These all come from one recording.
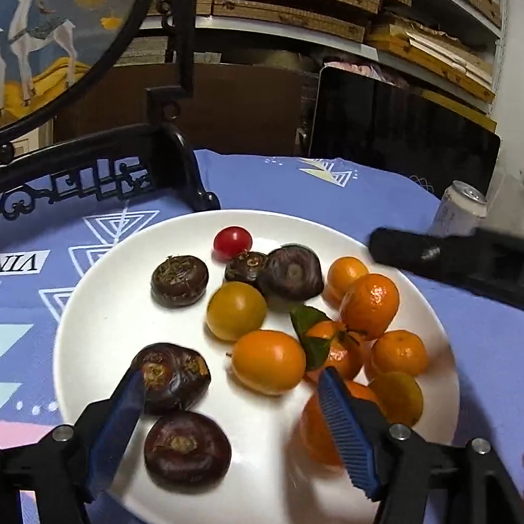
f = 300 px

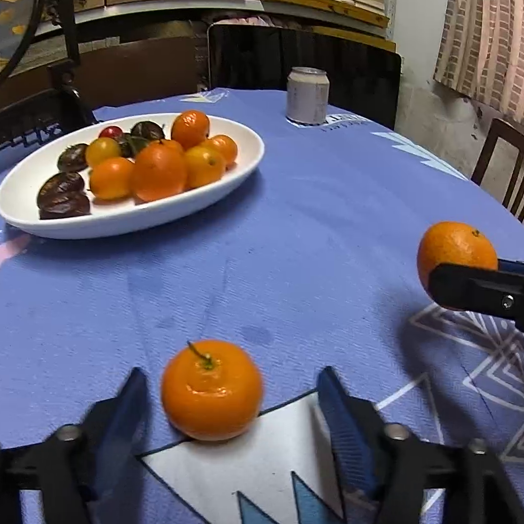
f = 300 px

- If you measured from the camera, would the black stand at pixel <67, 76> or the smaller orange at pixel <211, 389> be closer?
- the smaller orange
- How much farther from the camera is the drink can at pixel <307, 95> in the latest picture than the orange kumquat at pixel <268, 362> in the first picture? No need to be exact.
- 8 inches
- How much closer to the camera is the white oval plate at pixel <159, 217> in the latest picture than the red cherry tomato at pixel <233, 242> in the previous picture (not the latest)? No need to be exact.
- 2 inches
